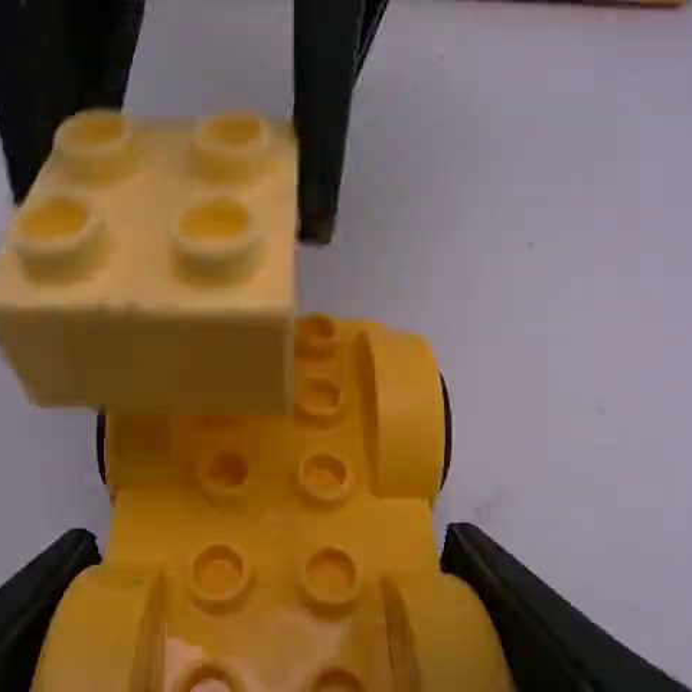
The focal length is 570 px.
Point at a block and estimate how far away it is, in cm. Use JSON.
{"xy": [134, 294], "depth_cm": 5.7}
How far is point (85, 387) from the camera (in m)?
0.065
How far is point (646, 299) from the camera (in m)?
0.161
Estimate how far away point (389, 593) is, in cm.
7.5
